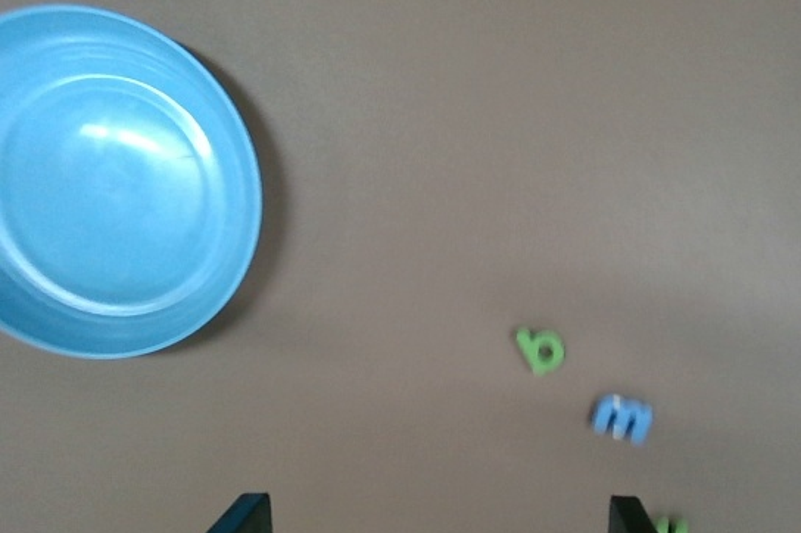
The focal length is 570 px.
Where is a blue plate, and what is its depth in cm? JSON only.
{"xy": [133, 187], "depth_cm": 34.5}
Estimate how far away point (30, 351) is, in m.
0.364
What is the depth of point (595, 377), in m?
0.389
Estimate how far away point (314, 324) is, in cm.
37.1
